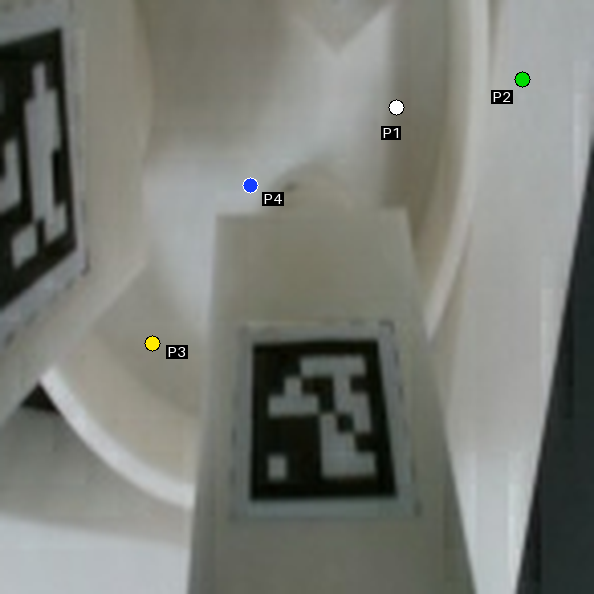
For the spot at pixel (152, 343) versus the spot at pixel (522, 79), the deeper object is the spot at pixel (152, 343).
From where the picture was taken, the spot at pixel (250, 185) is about 145 mm away.
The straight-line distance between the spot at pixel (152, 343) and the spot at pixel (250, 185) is 31 mm.
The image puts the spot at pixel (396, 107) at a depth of 142 mm.
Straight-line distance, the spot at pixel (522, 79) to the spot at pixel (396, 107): 28 mm.
